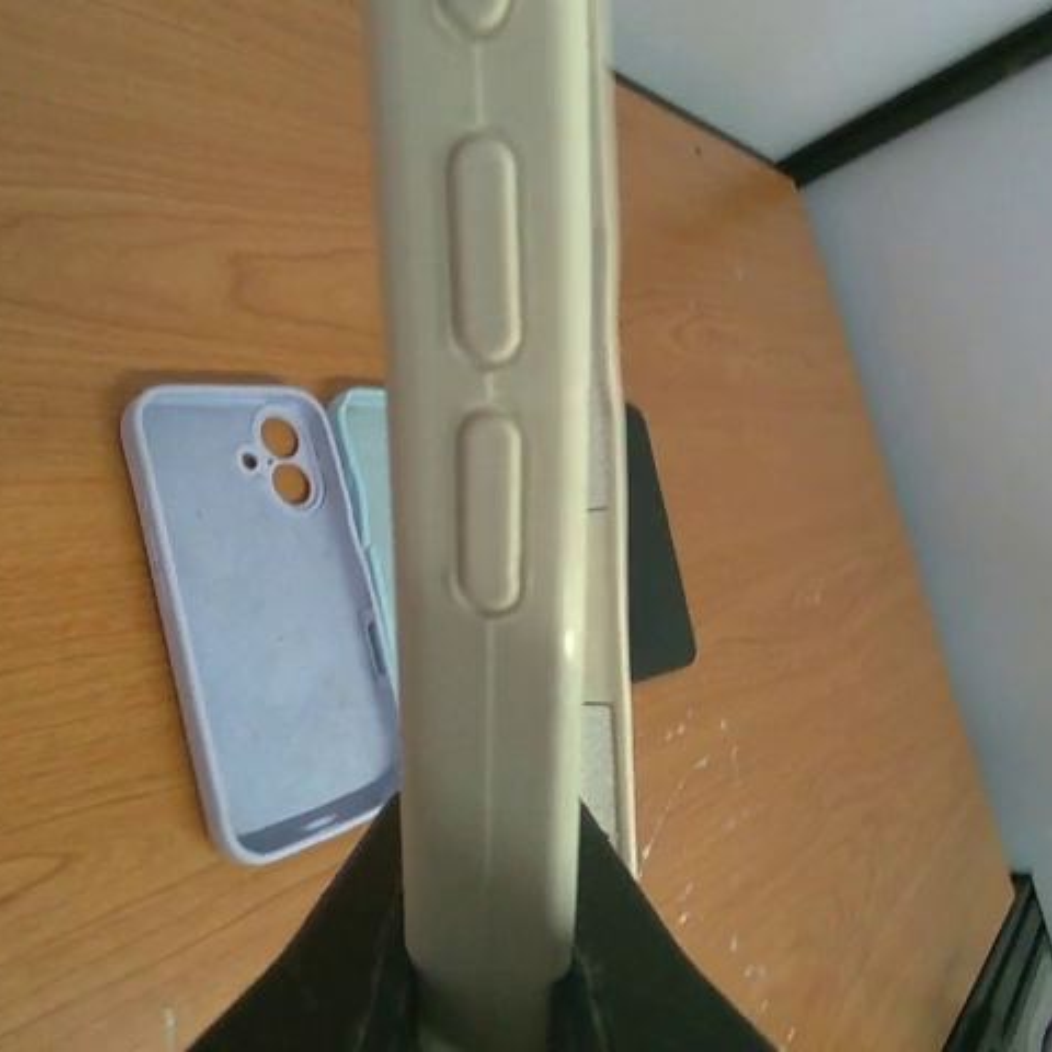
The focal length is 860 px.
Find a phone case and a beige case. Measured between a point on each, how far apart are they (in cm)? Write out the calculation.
Phone case: at (268, 612), depth: about 28.4 cm
Beige case: at (492, 115), depth: about 4.6 cm
Offset in the image plane: about 8.4 cm
Depth offset = 28.4 - 4.6 = 23.8 cm
Distance = sqrt(offset in the image plane^2 + depth offset^2) = sqrt(8.4^2 + 23.8^2) = 25.2 cm
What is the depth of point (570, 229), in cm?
4.8
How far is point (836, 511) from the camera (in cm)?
69.0
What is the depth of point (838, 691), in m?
0.603
